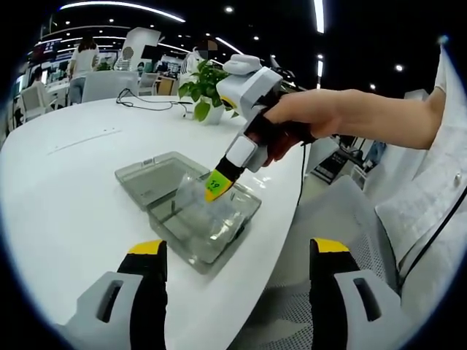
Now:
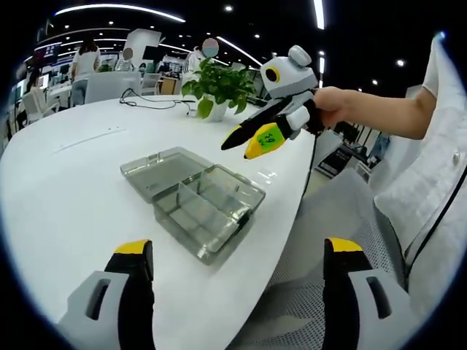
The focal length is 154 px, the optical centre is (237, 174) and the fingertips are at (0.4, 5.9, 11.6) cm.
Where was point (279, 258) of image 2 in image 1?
[275, 265]
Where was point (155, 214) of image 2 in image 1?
[150, 222]
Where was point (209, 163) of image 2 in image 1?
[204, 169]
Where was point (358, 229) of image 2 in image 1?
[355, 238]
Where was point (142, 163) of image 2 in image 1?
[137, 168]
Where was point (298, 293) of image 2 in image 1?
[295, 300]
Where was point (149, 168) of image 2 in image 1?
[144, 174]
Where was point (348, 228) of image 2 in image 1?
[345, 237]
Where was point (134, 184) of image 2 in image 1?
[129, 190]
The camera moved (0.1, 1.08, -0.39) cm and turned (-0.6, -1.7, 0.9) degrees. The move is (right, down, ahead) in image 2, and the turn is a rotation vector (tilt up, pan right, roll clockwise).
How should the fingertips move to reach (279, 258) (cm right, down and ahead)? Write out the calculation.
Match in image 1: (275, 265)
Lens distortion: too large to triangulate
Depth by eye ≈ 22.2 cm
Right of the camera ≈ 7.1 cm
Down from the camera ≈ 13.9 cm
Offset = (right, down, depth) - fingertips = (7.1, 13.9, 22.2) - (0.4, 5.9, 11.6) = (6.7, 8.0, 10.6) cm
Between the fingers? no
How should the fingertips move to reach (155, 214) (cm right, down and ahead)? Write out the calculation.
Match in image 1: (150, 222)
Lens distortion: too large to triangulate
Depth by eye ≈ 20.3 cm
Right of the camera ≈ -12.2 cm
Down from the camera ≈ 6.0 cm
Offset = (right, down, depth) - fingertips = (-12.2, 6.0, 20.3) - (0.4, 5.9, 11.6) = (-12.6, 0.1, 8.7) cm
Between the fingers? no
